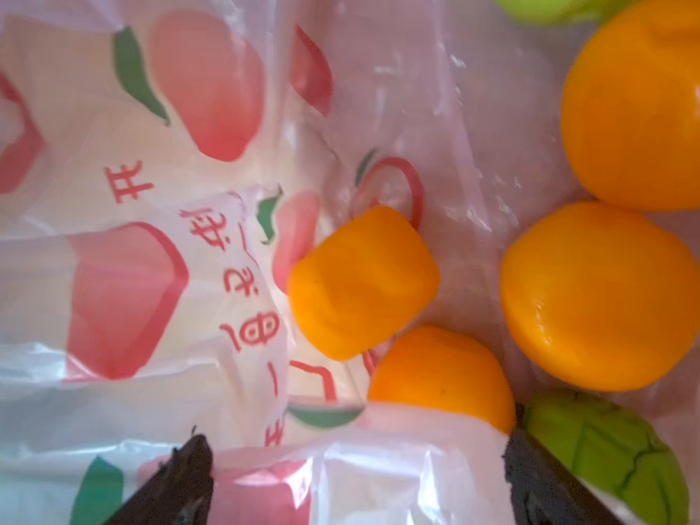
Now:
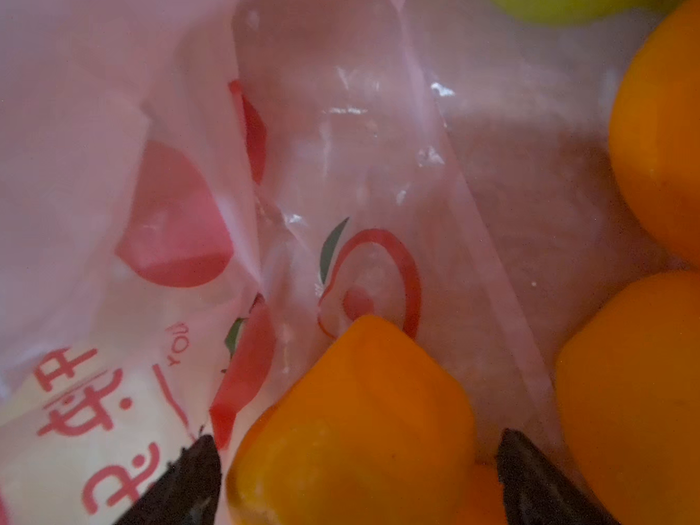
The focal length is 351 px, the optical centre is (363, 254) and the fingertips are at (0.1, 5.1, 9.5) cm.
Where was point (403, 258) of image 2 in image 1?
[414, 180]
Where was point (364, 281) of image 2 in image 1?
[385, 191]
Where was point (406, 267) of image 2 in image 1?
[415, 187]
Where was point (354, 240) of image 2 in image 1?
[381, 163]
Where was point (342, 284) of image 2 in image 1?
[370, 190]
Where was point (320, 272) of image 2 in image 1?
[354, 180]
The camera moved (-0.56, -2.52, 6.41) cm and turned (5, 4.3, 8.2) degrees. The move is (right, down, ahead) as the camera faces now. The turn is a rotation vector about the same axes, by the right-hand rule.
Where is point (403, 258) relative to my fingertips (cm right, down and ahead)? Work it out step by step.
Match in image 1: (414, 180)
Lens distortion: small, but non-square pixels can throw off triangulation
Depth by eye ≈ 13.8 cm
Right of the camera = (x - centre x) * depth / focal length = (403 - 363) * 13.8 / 351 = 1.6 cm
Down from the camera = (y - centre y) * depth / focal length = (258 - 254) * 13.8 / 351 = 0.2 cm
From the fingertips = (right, down, depth) - fingertips = (1.6, 0.2, 13.8) - (0.1, 5.1, 9.5) = (1.5, -4.9, 4.3) cm
If I closed now, would that point be between the fingertips? no
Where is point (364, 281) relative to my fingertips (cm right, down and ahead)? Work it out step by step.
Match in image 1: (385, 191)
Lens distortion: small, but non-square pixels can throw off triangulation
Depth by eye ≈ 14.3 cm
Right of the camera = (x - centre x) * depth / focal length = (364 - 363) * 14.3 / 351 = 0.0 cm
Down from the camera = (y - centre y) * depth / focal length = (281 - 254) * 14.3 / 351 = 1.1 cm
From the fingertips = (right, down, depth) - fingertips = (0.0, 1.1, 14.3) - (0.1, 5.1, 9.5) = (-0.1, -4.0, 4.8) cm
If I closed now, would that point be between the fingertips? no
